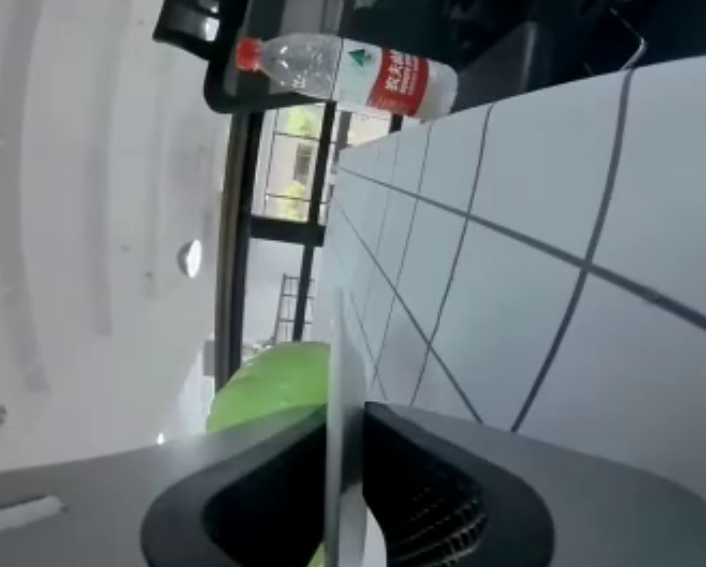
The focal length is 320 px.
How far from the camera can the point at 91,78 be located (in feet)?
8.560

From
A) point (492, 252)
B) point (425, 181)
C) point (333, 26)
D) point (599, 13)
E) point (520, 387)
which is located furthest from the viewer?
point (333, 26)

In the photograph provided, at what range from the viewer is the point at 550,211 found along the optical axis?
90 millimetres

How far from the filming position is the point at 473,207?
0.135 metres

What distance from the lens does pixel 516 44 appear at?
0.188 metres

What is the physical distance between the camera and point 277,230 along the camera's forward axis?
0.831 metres

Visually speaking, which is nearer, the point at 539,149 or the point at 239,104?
the point at 539,149

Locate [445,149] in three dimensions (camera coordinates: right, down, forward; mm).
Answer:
(51, -73, 165)

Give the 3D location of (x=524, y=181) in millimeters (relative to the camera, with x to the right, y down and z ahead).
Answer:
(60, -35, 102)

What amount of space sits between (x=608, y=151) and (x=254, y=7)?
70.3cm

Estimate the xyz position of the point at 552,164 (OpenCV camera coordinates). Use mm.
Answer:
(64, -36, 88)

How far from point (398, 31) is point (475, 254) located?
56.7 cm

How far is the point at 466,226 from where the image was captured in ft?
0.458

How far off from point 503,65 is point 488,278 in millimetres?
201

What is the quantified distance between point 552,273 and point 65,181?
4.313 meters

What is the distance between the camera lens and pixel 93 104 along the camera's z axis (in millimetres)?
2794

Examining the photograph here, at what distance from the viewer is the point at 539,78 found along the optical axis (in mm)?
181

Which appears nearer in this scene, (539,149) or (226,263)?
(539,149)

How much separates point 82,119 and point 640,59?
4.461 metres

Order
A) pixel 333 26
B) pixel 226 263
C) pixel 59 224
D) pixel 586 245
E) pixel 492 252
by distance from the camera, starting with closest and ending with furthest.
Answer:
pixel 586 245, pixel 492 252, pixel 333 26, pixel 226 263, pixel 59 224

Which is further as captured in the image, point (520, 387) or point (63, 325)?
point (63, 325)

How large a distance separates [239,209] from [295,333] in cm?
39.2

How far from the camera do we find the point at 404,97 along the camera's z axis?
0.287 metres
